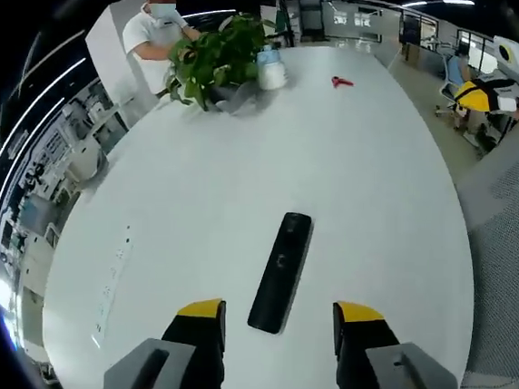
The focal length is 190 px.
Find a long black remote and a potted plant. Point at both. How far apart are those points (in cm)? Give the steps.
Long black remote: at (280, 277), depth ≈ 20.8 cm
Potted plant: at (211, 64), depth ≈ 39.0 cm
Gap in the image plane ≈ 50.4 cm
Depth gap = 39.0 − 20.8 = 18.2 cm
Total distance = √(gap in the image plane² + depth gap²) = √(50.4² + 18.2²) = 53.6 cm
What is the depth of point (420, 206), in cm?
23.7
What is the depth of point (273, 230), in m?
0.255
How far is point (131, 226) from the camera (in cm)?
30.2
